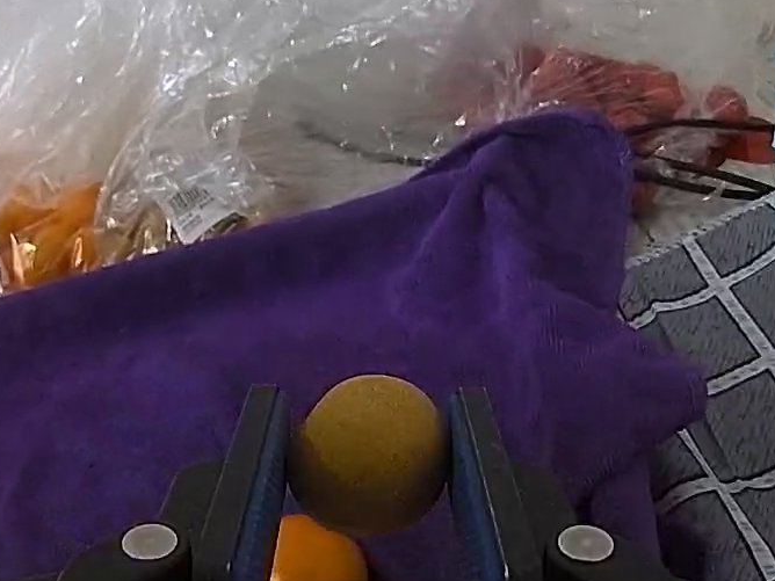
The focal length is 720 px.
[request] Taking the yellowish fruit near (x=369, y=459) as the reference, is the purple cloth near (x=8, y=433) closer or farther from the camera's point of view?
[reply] farther
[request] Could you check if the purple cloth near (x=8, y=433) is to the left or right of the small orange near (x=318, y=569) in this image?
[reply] left
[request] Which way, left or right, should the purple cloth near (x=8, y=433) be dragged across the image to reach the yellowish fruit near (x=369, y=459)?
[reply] right
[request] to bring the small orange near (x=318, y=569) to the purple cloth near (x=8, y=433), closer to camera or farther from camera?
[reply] farther
